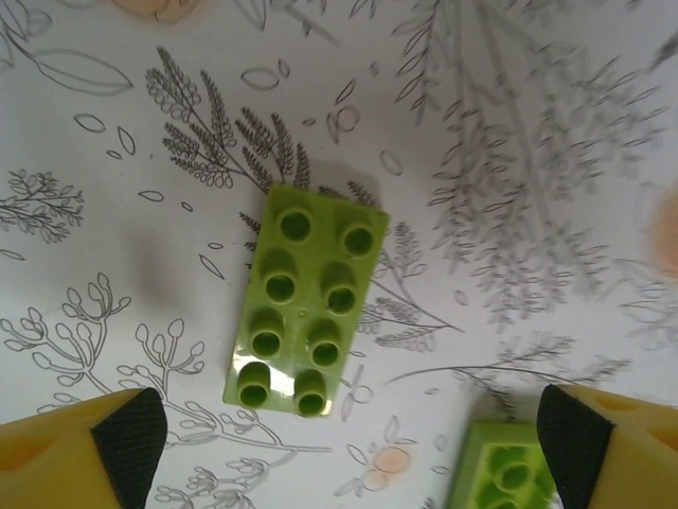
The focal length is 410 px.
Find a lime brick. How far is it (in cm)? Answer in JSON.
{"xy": [307, 308], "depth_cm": 11.1}
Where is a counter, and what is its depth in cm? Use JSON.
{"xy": [551, 159], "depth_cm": 11.8}
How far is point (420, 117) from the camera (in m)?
0.110
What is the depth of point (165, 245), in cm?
11.0
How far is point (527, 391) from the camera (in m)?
0.143
